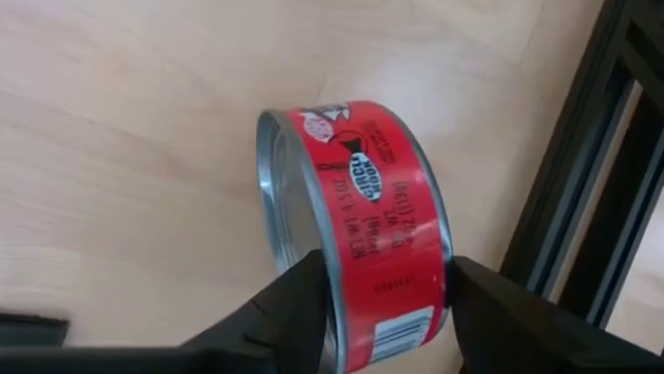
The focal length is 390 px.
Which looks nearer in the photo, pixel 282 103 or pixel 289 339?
pixel 289 339

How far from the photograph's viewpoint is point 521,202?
0.209 metres

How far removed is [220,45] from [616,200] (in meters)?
0.216

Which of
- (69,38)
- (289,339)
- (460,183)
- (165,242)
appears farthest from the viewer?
(460,183)

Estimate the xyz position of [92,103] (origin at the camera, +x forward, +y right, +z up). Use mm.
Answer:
(143, -84, 29)

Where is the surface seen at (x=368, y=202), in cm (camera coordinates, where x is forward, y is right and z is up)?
(9.4, 0.9, -0.4)

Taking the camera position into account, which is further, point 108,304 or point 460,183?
point 460,183

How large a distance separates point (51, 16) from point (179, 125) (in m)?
0.050

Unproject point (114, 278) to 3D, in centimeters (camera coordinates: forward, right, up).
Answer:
(15.5, -8.4, -3.6)

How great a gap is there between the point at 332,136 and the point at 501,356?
6.3 centimetres

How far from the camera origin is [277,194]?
0.156 metres

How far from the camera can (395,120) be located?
0.110 metres

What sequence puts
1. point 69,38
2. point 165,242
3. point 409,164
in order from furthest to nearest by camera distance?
point 165,242 → point 69,38 → point 409,164

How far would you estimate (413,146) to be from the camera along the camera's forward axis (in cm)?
10.4

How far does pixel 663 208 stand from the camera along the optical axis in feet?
0.787

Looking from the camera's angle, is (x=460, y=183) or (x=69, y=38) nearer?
(x=69, y=38)

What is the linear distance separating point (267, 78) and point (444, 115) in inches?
3.30

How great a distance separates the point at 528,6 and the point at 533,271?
13.5 centimetres

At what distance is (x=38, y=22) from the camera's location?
0.442 feet

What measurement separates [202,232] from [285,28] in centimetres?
8.8

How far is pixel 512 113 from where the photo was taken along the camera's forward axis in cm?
19.7

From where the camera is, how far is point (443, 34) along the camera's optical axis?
178mm

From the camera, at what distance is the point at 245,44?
0.506ft
